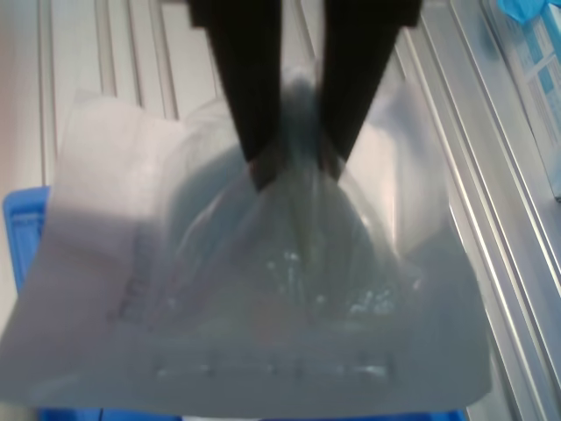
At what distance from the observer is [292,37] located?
45.0 centimetres

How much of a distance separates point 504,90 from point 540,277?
0.592 ft

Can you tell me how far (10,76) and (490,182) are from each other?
370mm

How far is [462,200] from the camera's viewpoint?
429mm

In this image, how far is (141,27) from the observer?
407 mm

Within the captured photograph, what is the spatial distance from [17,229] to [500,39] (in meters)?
0.485

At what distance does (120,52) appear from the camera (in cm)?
39.2

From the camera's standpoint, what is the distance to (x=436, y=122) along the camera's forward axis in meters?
0.455

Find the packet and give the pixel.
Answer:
(264, 299)

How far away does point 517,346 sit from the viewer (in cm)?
38.7

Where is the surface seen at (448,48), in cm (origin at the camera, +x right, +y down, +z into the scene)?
(15.5, -14.5, 50.0)

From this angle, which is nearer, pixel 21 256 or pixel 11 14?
pixel 21 256

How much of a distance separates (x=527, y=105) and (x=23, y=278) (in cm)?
48.0

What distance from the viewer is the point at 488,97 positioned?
0.488 meters

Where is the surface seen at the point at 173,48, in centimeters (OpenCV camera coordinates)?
(-8.2, -11.9, 40.8)

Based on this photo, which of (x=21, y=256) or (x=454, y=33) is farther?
(x=454, y=33)

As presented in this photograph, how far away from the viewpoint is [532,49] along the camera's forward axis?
519 mm
